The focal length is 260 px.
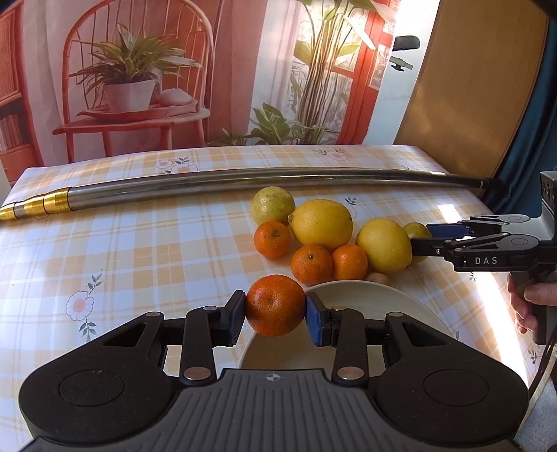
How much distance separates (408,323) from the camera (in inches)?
3.31

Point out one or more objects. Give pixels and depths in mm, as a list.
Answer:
- long silver pole [243,183]: 312 mm
- yellow checked tablecloth [139,243]: 241 mm
- cream bowl [362,290]: 215 mm
- mandarin [274,305]: 136 mm

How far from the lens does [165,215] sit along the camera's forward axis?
275 millimetres

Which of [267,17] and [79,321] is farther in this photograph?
[267,17]

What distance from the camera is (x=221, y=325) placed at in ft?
0.333

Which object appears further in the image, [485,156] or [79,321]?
[485,156]

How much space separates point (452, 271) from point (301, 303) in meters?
0.258

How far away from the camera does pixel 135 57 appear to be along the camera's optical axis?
0.454 m

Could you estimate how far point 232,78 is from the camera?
579 millimetres

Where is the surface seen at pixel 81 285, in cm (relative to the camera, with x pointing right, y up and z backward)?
(-18.1, -4.7, -19.3)

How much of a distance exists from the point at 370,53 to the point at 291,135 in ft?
1.173

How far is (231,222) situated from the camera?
284 mm

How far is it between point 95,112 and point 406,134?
85.2 centimetres

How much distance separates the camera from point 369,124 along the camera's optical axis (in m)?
0.760

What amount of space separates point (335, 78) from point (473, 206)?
0.492 meters

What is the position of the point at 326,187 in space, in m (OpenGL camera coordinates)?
(0.075, 0.067, -0.360)

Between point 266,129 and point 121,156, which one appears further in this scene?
point 266,129

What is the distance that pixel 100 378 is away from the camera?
49mm
